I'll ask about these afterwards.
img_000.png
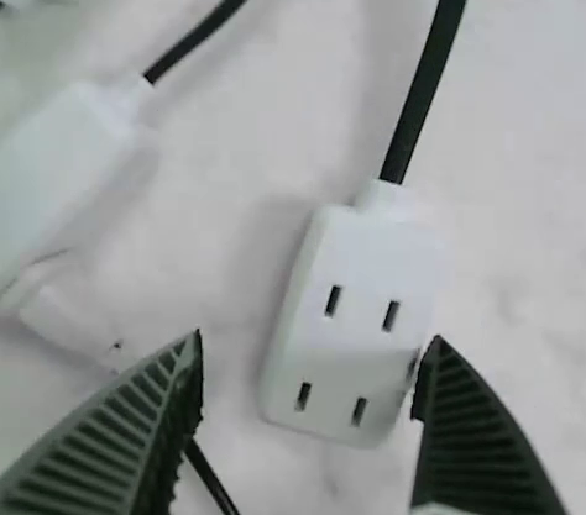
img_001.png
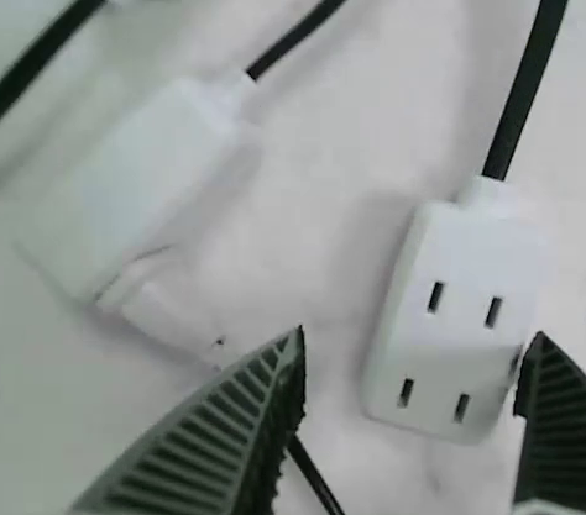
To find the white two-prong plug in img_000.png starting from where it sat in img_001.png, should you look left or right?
left

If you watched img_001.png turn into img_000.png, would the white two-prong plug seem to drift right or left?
left

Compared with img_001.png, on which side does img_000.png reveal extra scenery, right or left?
right

